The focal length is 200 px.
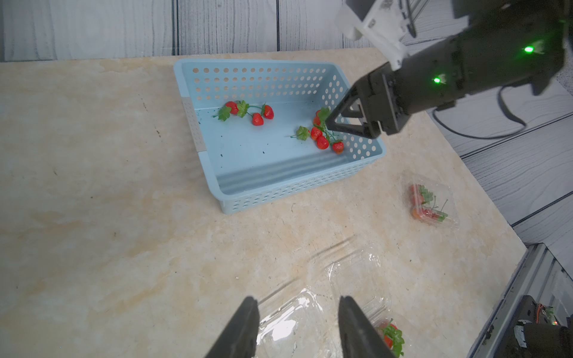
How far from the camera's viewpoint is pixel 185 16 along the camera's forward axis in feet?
1.16

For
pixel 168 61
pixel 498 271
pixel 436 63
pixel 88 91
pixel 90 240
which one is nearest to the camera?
pixel 436 63

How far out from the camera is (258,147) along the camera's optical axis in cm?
35.9

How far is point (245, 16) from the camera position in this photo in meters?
0.40

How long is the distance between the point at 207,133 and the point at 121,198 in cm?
14.7

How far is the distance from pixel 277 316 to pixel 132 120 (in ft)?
1.13

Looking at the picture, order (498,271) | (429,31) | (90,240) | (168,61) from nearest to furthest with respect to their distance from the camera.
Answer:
(90,240)
(168,61)
(498,271)
(429,31)

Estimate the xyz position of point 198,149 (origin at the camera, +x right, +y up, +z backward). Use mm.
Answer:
(-106, 39, -231)

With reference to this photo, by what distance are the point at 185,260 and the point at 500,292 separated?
621mm

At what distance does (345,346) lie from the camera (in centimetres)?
8.2

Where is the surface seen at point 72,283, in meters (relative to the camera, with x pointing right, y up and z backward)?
(-0.239, -0.100, -0.218)

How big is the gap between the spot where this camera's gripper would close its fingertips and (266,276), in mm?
204

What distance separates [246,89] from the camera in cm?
36.2

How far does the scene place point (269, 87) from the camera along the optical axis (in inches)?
15.03

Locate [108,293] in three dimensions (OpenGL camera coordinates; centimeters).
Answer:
(-20.5, -11.3, -22.4)

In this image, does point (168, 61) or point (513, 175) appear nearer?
point (168, 61)

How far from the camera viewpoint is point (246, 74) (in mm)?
338

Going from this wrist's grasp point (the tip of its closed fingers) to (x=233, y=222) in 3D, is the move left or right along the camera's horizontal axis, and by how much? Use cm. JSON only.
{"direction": "left", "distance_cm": 8.5}

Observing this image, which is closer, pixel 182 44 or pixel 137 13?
pixel 137 13

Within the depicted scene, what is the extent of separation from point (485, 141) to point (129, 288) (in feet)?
2.81

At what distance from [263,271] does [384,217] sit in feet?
0.84

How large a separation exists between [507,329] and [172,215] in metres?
0.63

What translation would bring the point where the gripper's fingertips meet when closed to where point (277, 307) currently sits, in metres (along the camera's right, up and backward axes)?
(-0.019, -0.104, -0.178)

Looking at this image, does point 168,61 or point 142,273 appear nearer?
point 142,273

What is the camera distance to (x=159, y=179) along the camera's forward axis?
288 mm

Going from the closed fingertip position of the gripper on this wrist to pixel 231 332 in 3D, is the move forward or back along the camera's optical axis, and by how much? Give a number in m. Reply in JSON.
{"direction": "back", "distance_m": 0.026}

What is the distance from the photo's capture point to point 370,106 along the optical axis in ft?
0.74
